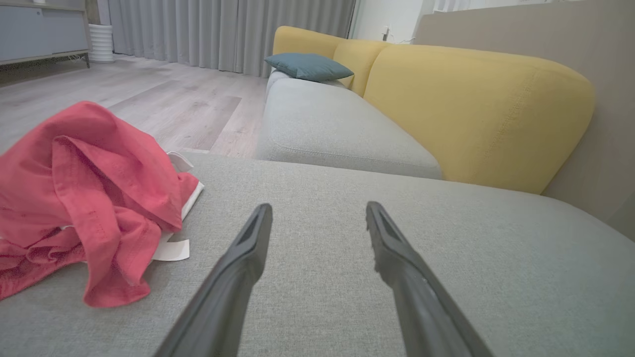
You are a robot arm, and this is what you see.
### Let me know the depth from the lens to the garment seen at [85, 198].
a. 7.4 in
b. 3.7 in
a

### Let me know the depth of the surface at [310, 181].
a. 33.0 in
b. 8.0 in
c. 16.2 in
c

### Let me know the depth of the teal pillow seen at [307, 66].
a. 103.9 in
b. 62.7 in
b

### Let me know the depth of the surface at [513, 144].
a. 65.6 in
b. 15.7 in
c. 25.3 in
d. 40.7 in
c

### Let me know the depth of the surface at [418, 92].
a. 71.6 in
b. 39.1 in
b

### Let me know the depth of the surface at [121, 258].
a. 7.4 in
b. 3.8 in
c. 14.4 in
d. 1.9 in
a

